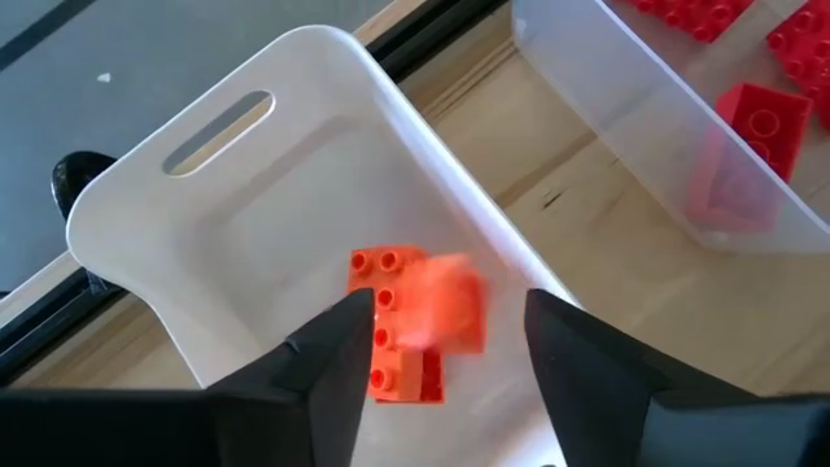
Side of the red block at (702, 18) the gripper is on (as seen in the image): left
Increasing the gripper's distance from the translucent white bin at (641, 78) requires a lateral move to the left.
